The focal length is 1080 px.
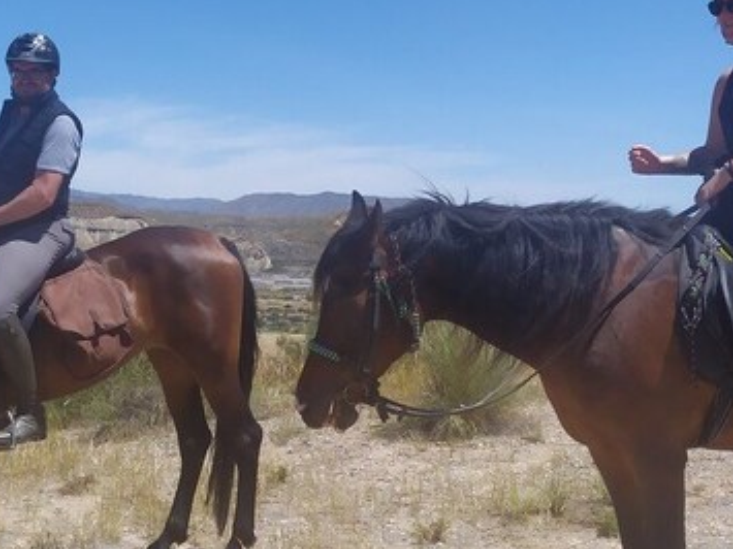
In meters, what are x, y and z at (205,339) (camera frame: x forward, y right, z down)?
(6.89, -1.03, 0.41)

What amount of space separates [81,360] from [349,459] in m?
3.93

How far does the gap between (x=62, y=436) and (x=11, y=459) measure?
143 cm

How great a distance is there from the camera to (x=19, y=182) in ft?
20.4

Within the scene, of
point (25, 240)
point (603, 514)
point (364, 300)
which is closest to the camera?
point (364, 300)

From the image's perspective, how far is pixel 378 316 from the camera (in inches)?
165

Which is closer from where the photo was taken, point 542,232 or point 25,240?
point 542,232

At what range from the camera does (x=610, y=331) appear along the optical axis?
429 centimetres

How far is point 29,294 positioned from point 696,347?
11.8ft

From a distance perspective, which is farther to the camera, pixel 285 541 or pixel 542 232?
pixel 285 541

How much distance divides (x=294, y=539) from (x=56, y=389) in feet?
6.17

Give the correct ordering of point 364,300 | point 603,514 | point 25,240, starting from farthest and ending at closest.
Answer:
1. point 603,514
2. point 25,240
3. point 364,300

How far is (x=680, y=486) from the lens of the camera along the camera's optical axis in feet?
13.9

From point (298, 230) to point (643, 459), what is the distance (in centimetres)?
243

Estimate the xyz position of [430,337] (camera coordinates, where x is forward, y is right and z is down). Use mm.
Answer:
(11634, 664, 655)

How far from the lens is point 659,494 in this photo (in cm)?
421

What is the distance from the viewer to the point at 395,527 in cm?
747

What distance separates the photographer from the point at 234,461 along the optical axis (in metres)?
7.06

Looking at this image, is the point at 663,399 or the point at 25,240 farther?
the point at 25,240

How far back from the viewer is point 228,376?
276 inches

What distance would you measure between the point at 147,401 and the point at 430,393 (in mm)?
2993

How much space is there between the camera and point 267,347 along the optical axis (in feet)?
58.0

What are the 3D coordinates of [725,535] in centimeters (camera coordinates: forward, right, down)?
(708, 221, 160)
